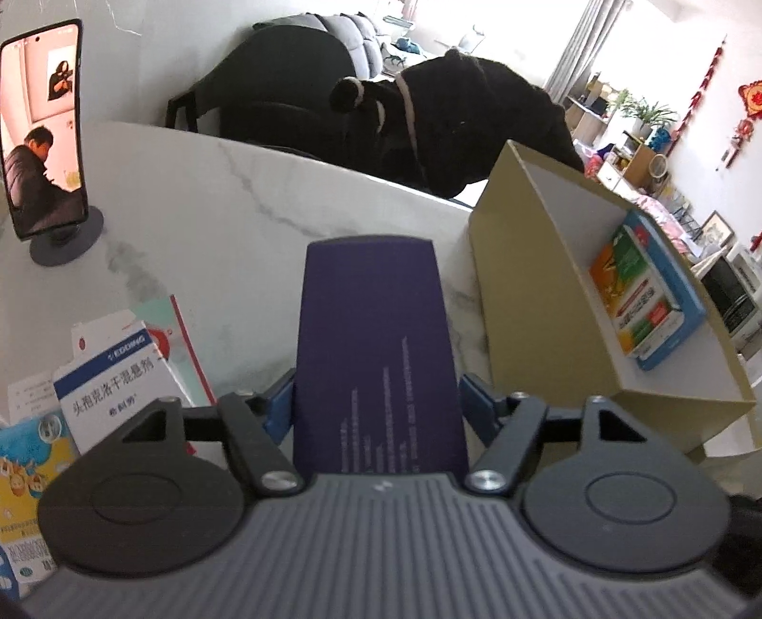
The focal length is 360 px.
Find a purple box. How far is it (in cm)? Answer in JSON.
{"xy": [376, 353], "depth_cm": 12.5}
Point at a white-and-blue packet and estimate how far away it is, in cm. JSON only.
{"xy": [114, 381], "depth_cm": 11.5}
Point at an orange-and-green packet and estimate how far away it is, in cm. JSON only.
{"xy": [633, 295], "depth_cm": 32.6}
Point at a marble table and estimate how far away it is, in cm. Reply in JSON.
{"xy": [228, 191], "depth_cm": 32.1}
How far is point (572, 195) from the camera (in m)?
0.342
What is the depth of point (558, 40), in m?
2.967
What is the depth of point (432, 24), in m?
3.140
